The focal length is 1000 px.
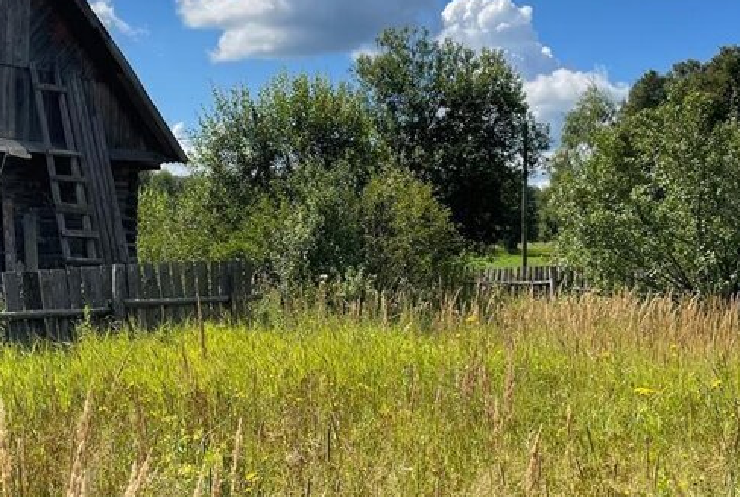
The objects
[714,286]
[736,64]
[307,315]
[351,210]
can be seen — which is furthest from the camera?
[736,64]

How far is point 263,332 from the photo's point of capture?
364 inches

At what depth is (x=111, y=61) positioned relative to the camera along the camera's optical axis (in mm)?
17385

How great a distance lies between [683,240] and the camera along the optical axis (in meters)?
17.2

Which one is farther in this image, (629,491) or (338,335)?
(338,335)

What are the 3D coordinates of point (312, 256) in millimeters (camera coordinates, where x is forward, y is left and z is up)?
(19801, 1154, -150)

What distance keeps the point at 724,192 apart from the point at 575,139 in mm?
48387

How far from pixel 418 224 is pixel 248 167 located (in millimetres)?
7522

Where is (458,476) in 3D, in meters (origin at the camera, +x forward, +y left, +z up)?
(3.94, -0.34, -0.88)

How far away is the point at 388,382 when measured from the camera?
6.42m

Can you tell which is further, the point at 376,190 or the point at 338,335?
the point at 376,190

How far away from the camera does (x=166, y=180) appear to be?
4650 centimetres

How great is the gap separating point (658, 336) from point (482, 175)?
3610 cm

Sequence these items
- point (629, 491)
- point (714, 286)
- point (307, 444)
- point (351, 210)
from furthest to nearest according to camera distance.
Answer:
point (351, 210)
point (714, 286)
point (307, 444)
point (629, 491)

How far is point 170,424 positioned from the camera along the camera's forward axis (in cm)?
487

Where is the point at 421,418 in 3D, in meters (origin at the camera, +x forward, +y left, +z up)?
(4.87, -0.24, -0.82)

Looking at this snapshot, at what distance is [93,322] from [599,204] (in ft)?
34.4

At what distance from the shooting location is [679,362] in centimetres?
740

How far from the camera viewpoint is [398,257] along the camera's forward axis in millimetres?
20683

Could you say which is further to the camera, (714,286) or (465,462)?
(714,286)

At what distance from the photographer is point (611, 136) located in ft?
81.3

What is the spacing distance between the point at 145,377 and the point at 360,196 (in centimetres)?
1562

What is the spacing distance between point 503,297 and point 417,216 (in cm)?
860
